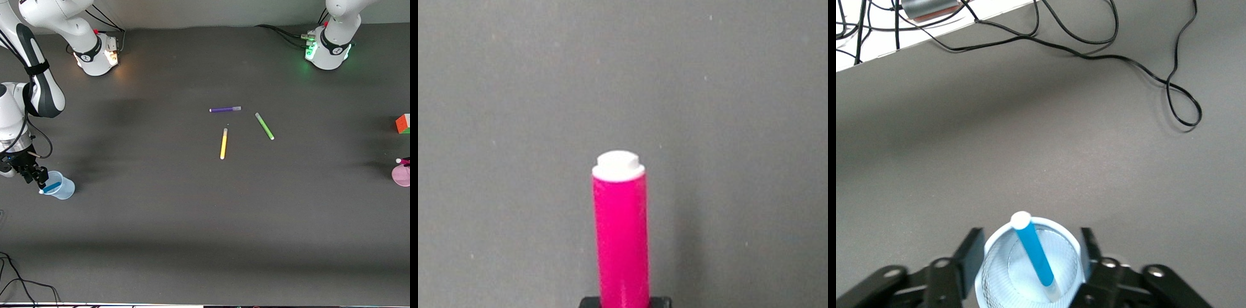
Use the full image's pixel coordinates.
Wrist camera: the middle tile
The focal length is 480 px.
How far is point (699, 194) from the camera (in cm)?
30.6
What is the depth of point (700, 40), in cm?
34.4
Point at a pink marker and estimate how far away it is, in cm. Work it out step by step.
Location: (623, 273)
Endpoints: (601, 300), (648, 299)
Apparent span = √((648 - 601)² + (300 - 299)²) = 47 px
Actual span ≈ 1.4 cm
Depth = focal length · actual span / apparent span = 480 · 1.4 / 47 = 14.3 cm
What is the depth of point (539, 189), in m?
0.300
